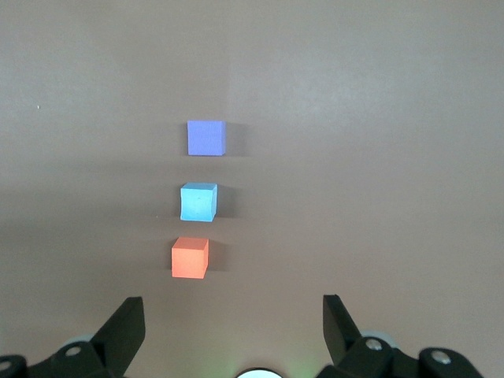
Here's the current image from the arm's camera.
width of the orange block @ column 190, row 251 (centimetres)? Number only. 6.8
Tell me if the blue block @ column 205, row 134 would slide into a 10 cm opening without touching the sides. Yes
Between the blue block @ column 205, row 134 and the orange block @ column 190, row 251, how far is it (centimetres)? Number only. 22.6
